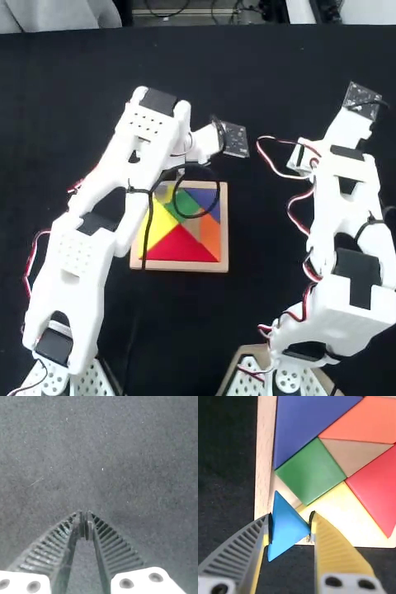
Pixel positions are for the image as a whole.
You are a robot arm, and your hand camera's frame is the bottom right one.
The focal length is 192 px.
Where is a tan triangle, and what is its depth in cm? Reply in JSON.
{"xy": [354, 454], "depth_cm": 12.6}
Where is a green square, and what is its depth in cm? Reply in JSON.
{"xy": [310, 473], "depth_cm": 12.9}
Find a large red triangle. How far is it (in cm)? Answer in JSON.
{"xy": [383, 484], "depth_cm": 13.8}
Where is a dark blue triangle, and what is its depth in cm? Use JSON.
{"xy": [307, 416], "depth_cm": 11.3}
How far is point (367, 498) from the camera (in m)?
0.142
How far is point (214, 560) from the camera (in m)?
0.086
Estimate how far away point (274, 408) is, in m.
0.110
